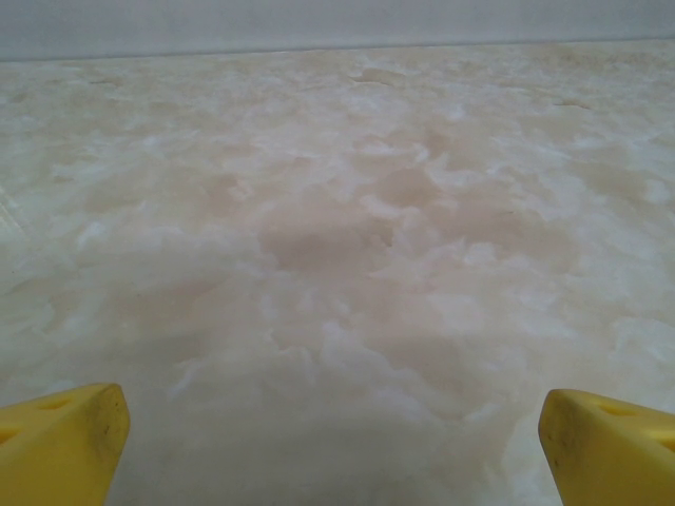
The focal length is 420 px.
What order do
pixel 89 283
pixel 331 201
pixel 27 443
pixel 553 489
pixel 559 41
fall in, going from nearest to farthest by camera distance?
pixel 27 443 < pixel 553 489 < pixel 89 283 < pixel 331 201 < pixel 559 41

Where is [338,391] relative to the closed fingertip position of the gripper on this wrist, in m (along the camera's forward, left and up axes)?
(0.072, -0.002, -0.020)

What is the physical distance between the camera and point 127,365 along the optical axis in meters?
0.17

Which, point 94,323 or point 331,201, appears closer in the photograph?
point 94,323

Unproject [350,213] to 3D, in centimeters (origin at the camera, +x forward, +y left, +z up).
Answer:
(23.6, -1.1, 2.4)

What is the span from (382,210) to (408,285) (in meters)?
0.06

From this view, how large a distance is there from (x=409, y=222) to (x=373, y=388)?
0.330 feet

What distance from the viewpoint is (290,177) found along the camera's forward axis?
0.843ft

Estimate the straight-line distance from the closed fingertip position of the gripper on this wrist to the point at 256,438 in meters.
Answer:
0.07

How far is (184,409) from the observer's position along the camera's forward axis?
0.523 feet

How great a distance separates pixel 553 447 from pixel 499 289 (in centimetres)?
12.0

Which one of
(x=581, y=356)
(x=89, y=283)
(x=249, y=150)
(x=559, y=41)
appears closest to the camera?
(x=581, y=356)

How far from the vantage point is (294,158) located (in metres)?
0.27

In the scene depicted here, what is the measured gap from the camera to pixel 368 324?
7.36 inches

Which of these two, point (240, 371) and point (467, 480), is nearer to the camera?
point (467, 480)

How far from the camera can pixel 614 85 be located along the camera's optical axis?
0.35m

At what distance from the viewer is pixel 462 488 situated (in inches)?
5.61

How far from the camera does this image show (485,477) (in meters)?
0.14

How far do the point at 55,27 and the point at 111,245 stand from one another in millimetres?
289

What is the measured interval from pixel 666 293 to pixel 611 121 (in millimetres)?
169

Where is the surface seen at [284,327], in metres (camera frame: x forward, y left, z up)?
(0.185, 0.021, -0.032)

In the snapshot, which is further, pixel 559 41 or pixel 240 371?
pixel 559 41

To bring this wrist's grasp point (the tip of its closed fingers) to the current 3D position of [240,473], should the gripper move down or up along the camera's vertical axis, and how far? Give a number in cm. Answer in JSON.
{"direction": "down", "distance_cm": 4.2}

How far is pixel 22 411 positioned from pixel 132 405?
9.1 centimetres

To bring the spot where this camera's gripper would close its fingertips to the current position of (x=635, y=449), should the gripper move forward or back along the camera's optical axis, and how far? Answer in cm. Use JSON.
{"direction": "back", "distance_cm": 2.8}

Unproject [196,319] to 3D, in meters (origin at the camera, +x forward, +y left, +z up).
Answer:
(0.186, 0.060, -0.029)

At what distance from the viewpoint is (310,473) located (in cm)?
14.5
